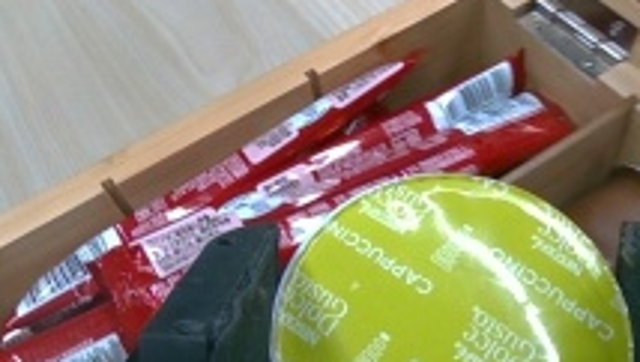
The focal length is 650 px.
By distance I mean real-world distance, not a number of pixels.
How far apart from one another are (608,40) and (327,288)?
0.502 ft

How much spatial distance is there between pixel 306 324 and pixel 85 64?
0.297 m

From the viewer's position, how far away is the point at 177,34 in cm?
35.0

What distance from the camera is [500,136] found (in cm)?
19.5

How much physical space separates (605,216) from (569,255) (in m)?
0.111

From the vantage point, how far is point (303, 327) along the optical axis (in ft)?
0.280

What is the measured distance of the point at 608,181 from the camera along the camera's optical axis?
19.4cm

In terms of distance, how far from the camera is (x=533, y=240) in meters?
0.084

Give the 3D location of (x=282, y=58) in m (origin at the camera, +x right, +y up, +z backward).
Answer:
(-0.017, 0.059, -0.326)

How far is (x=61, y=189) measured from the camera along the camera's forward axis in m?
0.198

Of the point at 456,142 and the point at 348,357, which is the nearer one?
the point at 348,357

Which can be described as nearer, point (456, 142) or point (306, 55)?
point (456, 142)

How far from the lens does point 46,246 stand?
0.197m

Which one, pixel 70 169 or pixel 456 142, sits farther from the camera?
pixel 70 169

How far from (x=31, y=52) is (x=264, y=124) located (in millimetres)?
208

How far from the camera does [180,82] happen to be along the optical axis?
329mm

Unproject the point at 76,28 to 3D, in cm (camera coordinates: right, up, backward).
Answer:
(-12.8, 8.0, -36.6)

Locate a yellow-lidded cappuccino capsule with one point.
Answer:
(453, 348)
